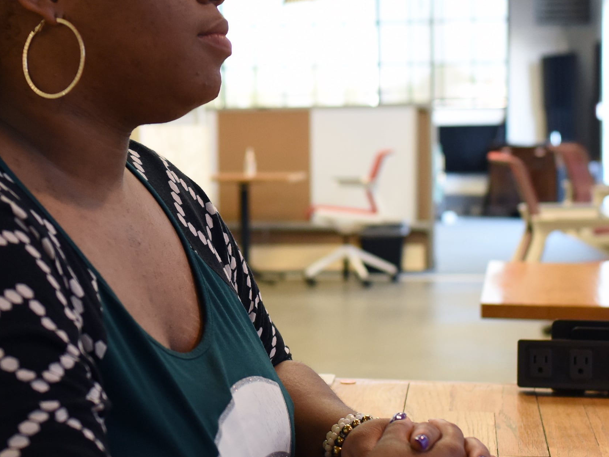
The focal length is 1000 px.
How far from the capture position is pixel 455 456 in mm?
871

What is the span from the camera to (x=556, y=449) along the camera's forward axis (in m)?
1.16

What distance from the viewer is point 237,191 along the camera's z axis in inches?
349

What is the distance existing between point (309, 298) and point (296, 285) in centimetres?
69

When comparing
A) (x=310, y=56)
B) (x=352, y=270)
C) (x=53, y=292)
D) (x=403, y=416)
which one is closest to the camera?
(x=53, y=292)

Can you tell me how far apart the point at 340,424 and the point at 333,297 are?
610 centimetres

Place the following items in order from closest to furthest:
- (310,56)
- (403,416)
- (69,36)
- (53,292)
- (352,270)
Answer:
(53,292)
(69,36)
(403,416)
(352,270)
(310,56)

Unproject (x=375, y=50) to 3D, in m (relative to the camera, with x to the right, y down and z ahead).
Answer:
(0.96, -2.44, 13.96)

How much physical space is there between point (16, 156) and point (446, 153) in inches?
549

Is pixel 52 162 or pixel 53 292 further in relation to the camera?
pixel 52 162

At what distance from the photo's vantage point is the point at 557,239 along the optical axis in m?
10.5

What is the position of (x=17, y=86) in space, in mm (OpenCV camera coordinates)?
(-256, -127, 870)

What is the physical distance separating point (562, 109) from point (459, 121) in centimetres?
140

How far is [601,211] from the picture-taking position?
17.0 ft

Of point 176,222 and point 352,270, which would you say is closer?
point 176,222

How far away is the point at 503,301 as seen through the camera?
1972mm

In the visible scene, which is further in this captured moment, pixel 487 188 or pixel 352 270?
pixel 487 188

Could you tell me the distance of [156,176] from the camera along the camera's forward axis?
1103 mm

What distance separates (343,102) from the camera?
14.2 m

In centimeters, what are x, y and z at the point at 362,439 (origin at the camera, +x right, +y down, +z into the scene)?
(6, 20, 99)

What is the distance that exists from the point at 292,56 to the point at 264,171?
5315mm

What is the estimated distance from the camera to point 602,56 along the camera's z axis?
14.0 m

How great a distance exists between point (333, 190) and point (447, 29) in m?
6.69
